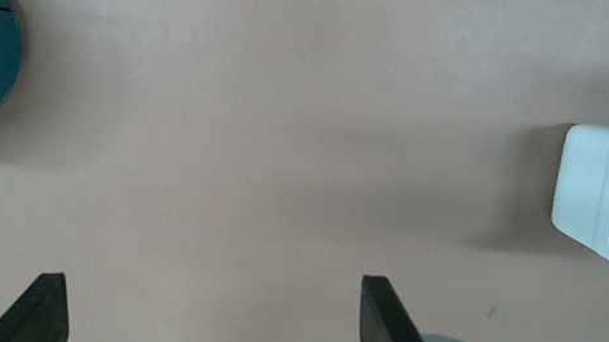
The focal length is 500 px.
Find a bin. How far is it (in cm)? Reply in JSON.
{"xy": [603, 190], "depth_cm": 54.8}
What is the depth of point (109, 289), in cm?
66.0
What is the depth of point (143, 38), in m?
0.621
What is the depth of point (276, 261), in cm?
65.7
